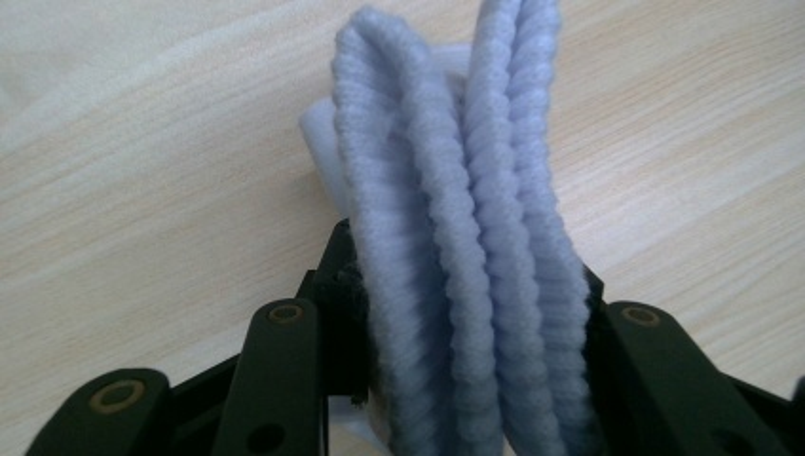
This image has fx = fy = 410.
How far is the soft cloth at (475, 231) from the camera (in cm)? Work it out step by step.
Actual span ≈ 3.6 cm
Edges: (355, 244), (561, 222)
Span in the image = √((561 - 355)² + (244 - 222)²) = 207 px
Distance from the camera = focal length · actual span / span in the image = 410 · 3.6 / 207 = 7.1 cm
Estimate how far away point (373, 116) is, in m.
0.08
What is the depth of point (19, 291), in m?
0.12
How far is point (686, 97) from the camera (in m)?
0.15
